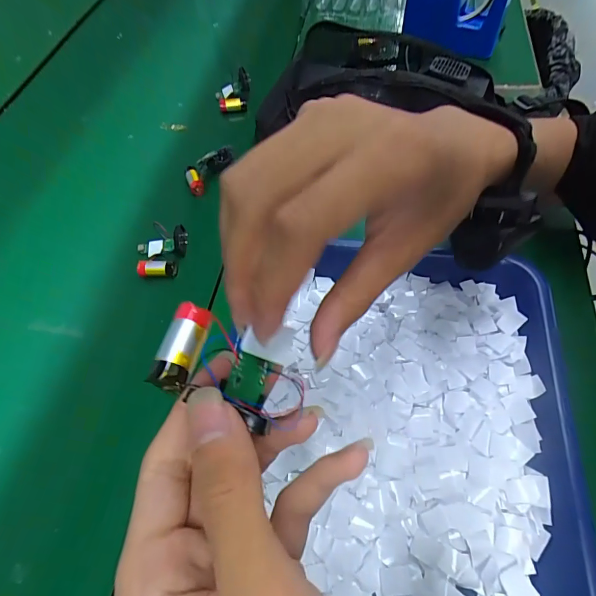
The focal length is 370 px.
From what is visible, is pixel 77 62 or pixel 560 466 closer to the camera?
pixel 560 466

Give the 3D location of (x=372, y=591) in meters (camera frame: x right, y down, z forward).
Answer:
(0.047, 0.186, 0.234)

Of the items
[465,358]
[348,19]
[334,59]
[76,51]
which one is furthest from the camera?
[76,51]

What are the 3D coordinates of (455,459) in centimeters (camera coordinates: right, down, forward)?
(10.9, 11.2, 25.7)

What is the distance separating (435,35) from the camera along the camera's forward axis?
2.110 ft

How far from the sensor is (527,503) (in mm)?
238

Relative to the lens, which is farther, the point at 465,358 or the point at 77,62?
the point at 77,62

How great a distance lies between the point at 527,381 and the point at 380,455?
123 millimetres

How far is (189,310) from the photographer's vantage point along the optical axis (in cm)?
15.7

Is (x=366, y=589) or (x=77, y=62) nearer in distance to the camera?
(x=366, y=589)

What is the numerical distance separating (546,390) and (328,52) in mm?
454

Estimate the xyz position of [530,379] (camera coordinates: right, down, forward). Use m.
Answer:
(0.172, 0.060, 0.274)

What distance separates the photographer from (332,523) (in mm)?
248

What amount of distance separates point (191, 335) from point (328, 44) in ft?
1.471

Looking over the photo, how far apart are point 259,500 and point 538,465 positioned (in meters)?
0.234

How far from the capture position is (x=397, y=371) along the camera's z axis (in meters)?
0.283

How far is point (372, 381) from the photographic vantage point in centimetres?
27.5

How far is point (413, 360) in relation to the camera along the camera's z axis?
287 mm

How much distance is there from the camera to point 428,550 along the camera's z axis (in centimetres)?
23.9

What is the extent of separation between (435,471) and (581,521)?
3.41 inches

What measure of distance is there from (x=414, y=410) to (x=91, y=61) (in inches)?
33.58

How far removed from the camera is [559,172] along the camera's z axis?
310 millimetres

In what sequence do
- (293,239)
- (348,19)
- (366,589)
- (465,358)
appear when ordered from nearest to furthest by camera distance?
(293,239), (366,589), (465,358), (348,19)
